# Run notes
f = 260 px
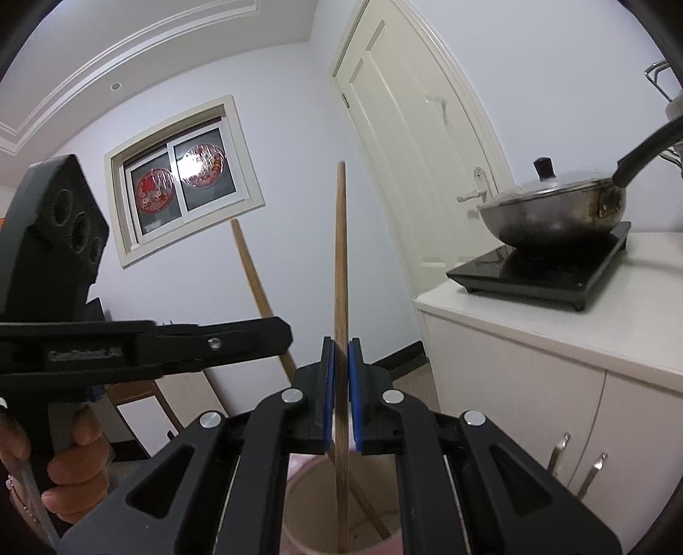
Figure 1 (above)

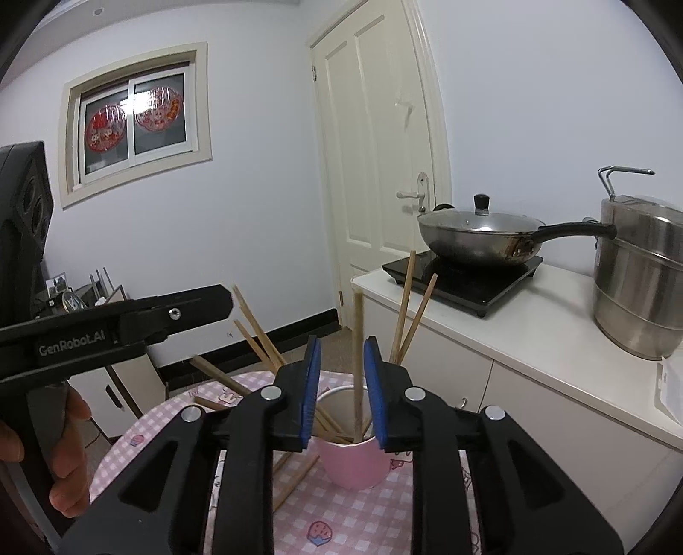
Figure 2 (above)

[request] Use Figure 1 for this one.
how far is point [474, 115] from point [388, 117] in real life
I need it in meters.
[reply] 0.57 meters
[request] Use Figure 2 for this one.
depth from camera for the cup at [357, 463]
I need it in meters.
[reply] 0.20 meters
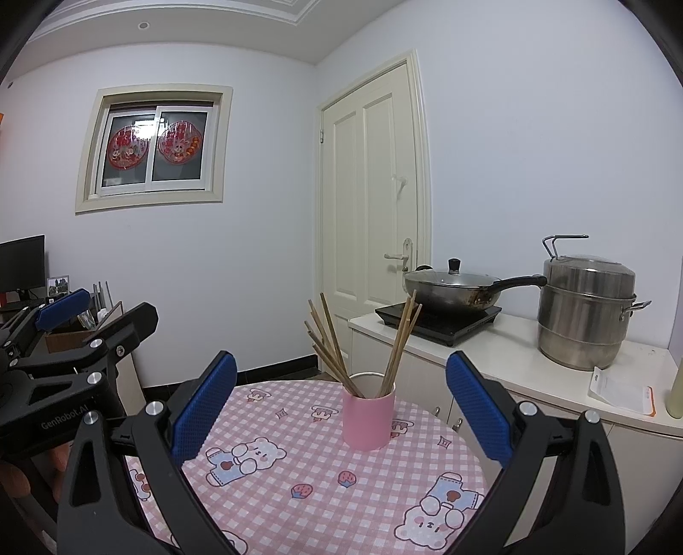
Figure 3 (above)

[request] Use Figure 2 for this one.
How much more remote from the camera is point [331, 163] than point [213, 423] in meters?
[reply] 1.42 meters
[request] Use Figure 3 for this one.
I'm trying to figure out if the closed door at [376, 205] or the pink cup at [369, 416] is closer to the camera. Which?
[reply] The pink cup
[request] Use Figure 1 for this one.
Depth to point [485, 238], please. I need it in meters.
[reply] 0.87 meters
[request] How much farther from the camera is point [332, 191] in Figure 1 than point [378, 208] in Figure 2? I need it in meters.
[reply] 0.29 meters
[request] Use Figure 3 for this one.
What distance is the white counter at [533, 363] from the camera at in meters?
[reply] 0.46 meters
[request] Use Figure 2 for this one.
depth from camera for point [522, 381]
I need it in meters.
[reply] 0.30 meters
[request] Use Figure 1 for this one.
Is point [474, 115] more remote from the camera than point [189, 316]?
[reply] No
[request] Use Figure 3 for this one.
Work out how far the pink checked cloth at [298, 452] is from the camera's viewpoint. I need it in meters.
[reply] 0.35 meters
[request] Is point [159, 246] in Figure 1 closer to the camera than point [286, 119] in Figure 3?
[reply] Yes
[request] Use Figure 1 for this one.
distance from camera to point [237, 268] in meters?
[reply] 1.45 meters
